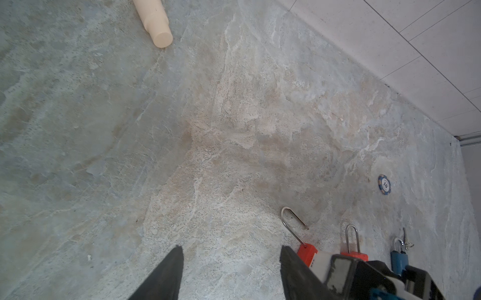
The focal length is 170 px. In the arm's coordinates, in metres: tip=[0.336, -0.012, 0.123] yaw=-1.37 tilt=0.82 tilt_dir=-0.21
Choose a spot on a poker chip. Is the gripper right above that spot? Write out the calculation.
Poker chip: pixel (383, 181)
Where the gripper would land: (190, 231)
Offset right in the picture ≈ 0.405 m
Offset up in the picture ≈ 0.074 m
Picture right, in the arm's axes = (cos(yaw), sin(yaw)) = (cos(-1.37), sin(-1.37)) = (0.199, -0.980)
Picture up, in the arm's axes = (-sin(yaw), cos(yaw)) = (0.980, 0.199)
Move = offset right * picture right + offset up * picture up = 0.405 * (0.199, -0.980) + 0.074 * (0.980, 0.199) = (0.153, -0.382) m
New position = tip + move = (0.336, -0.012) + (0.153, -0.382) = (0.489, -0.394) m
Distance to move = sqrt(0.153^2 + (-0.382)^2) = 0.412 m
Lined up (within 0.02 m)? 0.412 >= 0.02, so no
